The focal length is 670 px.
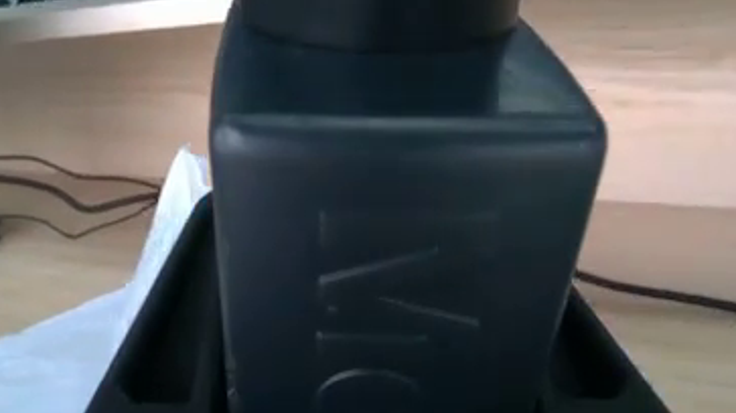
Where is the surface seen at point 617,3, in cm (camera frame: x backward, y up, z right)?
(-42.0, 12.3, 14.9)

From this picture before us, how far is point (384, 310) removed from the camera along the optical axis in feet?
0.211

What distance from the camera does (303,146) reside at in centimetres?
5.5

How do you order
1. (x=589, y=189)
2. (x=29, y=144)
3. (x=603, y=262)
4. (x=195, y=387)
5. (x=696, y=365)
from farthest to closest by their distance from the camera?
(x=29, y=144), (x=603, y=262), (x=696, y=365), (x=195, y=387), (x=589, y=189)

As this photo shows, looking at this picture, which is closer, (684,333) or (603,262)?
(684,333)

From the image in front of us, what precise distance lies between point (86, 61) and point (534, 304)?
59.3 centimetres

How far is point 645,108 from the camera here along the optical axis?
442 mm

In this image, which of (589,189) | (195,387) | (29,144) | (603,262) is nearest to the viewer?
(589,189)

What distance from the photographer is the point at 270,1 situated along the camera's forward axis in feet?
0.213

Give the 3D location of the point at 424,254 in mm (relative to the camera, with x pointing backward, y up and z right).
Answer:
(-61, -4, 5)

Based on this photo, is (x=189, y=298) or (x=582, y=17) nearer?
(x=189, y=298)

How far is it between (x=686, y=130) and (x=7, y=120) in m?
0.608

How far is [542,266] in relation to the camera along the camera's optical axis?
63 mm

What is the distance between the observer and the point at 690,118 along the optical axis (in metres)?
0.435

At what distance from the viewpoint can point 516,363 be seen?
0.069 meters

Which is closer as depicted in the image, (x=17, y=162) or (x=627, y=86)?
(x=627, y=86)

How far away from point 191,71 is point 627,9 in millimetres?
327

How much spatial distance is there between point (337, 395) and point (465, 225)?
0.080 feet

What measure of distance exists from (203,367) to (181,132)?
52.1cm

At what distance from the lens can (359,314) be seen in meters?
0.064

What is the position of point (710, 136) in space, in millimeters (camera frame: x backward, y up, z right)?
(-436, 43, 212)

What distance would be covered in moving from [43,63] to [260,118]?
2.050ft

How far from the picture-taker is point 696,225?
444 millimetres
